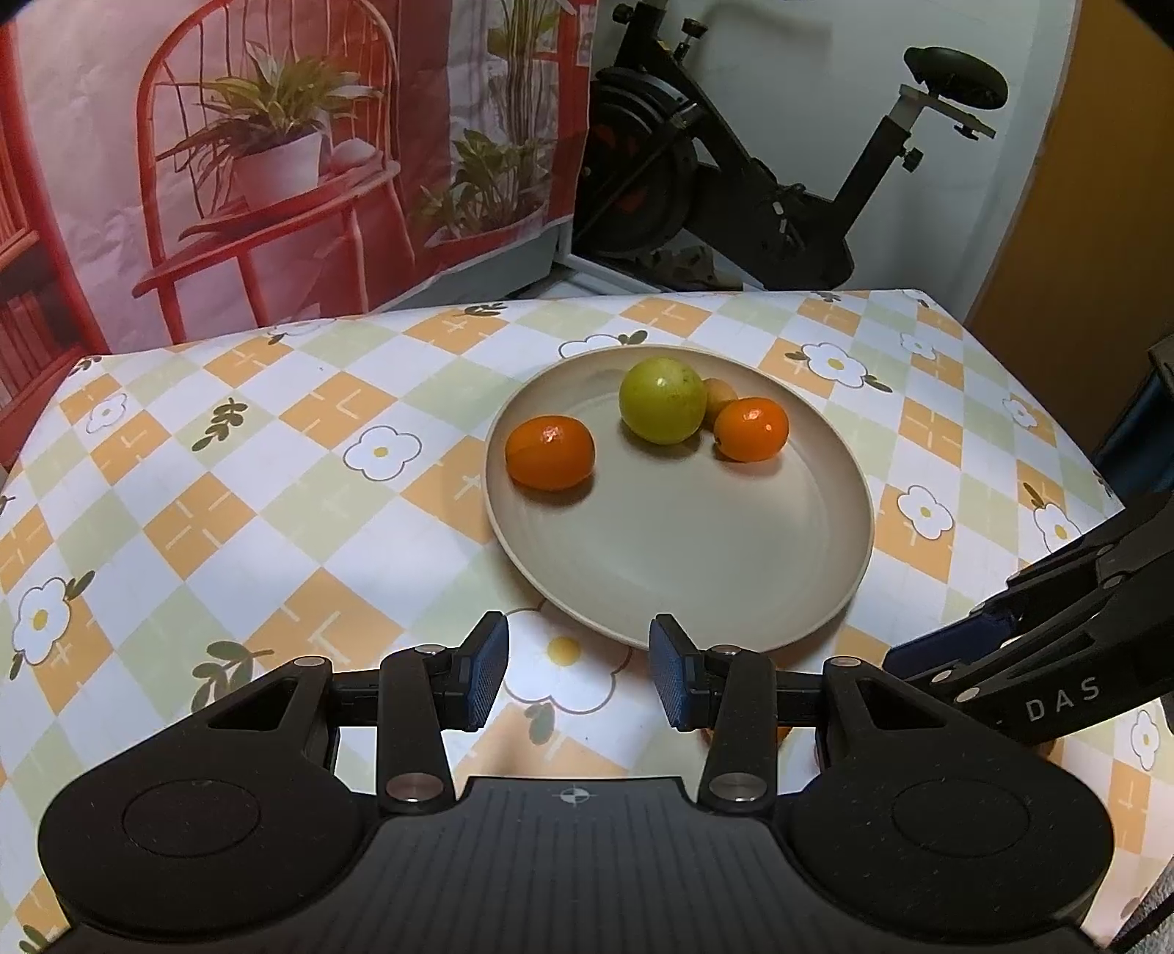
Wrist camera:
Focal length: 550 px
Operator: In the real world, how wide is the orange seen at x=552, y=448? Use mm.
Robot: 43 mm
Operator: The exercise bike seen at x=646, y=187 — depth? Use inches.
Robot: 44.7 in
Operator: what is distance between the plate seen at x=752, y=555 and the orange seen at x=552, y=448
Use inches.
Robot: 4.3 in
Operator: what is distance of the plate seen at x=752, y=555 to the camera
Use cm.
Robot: 25.8 cm
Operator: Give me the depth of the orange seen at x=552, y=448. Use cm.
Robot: 25.4 cm
